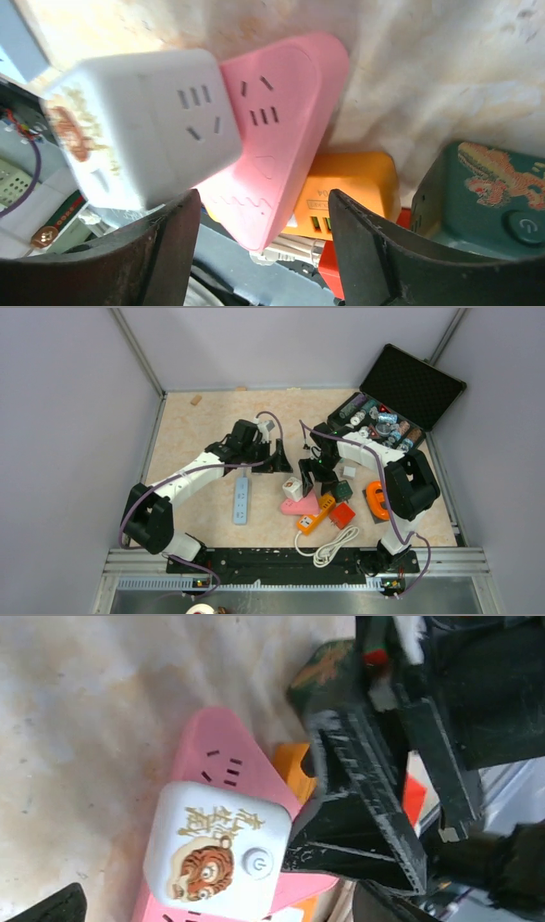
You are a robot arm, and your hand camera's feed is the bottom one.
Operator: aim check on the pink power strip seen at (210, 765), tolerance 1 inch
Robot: no
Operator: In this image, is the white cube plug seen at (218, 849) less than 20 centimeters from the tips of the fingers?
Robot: yes
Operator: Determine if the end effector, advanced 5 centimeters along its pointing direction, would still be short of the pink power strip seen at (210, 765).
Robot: yes
